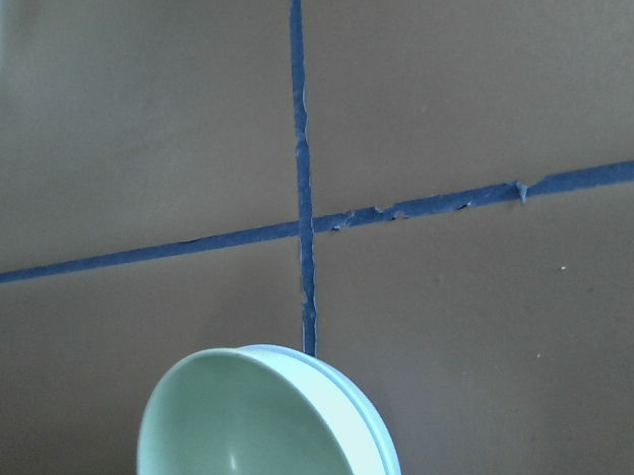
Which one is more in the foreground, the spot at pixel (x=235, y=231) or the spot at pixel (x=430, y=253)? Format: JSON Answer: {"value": "spot at pixel (x=430, y=253)"}
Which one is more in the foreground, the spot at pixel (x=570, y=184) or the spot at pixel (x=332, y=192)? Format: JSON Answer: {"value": "spot at pixel (x=570, y=184)"}
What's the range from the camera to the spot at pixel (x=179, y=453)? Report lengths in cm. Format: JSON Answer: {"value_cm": 26.3}
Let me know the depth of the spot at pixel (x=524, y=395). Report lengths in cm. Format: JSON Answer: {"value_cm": 23.0}
